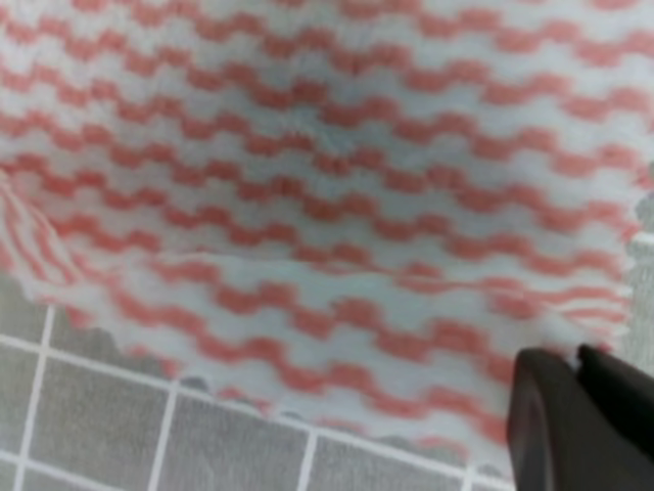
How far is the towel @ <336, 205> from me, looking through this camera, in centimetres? Approx. 18.6 cm
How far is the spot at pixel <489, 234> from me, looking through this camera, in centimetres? Approx. 17.8 cm
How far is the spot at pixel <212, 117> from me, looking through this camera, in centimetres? Approx. 19.2 cm
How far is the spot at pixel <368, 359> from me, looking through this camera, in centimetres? Approx. 16.1 cm
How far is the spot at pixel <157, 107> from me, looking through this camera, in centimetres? Approx. 19.5 cm
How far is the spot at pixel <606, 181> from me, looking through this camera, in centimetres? Approx. 17.2 cm
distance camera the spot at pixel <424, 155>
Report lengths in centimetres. Approx. 18.0 cm
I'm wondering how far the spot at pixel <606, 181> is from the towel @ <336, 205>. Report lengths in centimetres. Approx. 7.5 cm
